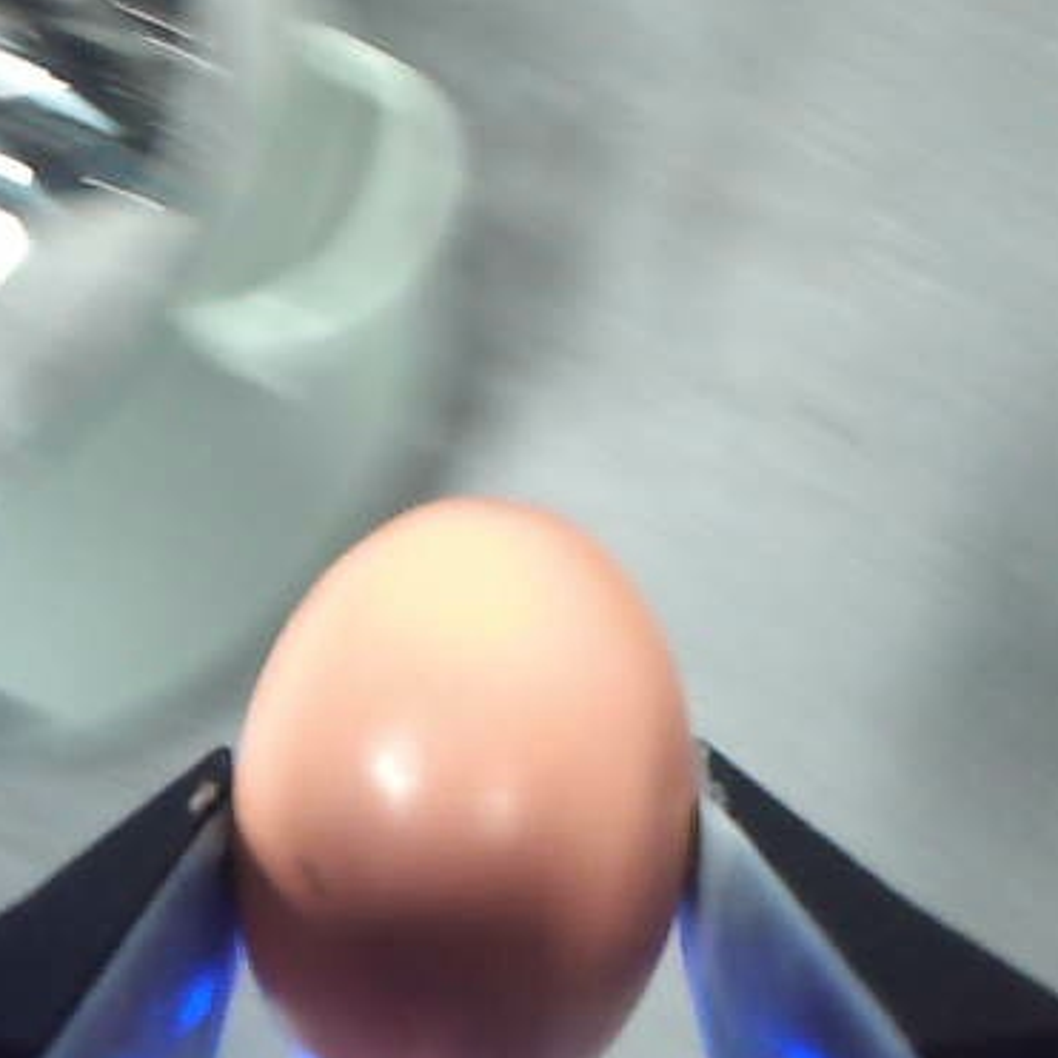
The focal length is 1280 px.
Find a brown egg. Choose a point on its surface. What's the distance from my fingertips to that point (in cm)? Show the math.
Where the fingertips would meet: pixel (460, 780), depth ≈ 13.4 cm
Brown egg: pixel (469, 791), depth ≈ 10.1 cm
Ahead = object depth - fingertip depth = 10.1 - 13.4 = -3.3 cm
Right of the fingertips ≈ 0.1 cm
Down from the fingertips ≈ -0.5 cm
Distance = √(ahead² + right² + down²) = √((-3.3)² + 0.1² + (-0.5)²) = 3.3 cm
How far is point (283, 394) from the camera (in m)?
0.288
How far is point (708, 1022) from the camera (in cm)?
11.4
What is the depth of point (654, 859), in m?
0.107
